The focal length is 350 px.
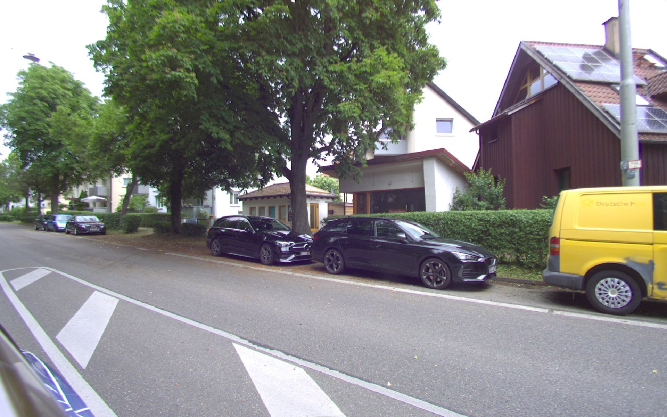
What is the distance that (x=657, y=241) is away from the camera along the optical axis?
5008 mm

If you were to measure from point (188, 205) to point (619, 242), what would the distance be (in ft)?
111

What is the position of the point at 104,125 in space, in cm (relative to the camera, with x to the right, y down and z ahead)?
(-1158, -411, 1789)

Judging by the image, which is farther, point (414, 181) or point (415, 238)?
point (414, 181)

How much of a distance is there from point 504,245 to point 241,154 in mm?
12740

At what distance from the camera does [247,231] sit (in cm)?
1074

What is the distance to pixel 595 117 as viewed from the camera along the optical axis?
12.5 m

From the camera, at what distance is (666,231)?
16.2 feet

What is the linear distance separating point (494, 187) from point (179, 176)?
55.9 ft

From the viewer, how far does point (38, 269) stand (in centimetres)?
918

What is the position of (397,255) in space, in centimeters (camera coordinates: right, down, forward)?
(152, 102, 759)

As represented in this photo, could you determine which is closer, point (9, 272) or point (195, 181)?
point (9, 272)

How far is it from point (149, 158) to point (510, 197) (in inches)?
659

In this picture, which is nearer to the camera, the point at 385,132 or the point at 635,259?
the point at 635,259

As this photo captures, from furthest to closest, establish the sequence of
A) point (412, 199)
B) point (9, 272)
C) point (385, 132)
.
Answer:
point (412, 199), point (385, 132), point (9, 272)

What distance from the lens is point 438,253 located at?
7068 millimetres

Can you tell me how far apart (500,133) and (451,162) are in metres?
2.53

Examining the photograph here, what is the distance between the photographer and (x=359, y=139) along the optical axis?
35.2ft

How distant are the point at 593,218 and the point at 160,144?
16.1m

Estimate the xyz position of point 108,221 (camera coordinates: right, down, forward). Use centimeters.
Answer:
(-1728, 111, 2725)

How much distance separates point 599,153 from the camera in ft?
40.3

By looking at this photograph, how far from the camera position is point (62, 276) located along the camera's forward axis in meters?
8.25

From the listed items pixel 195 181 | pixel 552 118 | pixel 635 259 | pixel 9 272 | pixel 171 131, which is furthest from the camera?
pixel 195 181
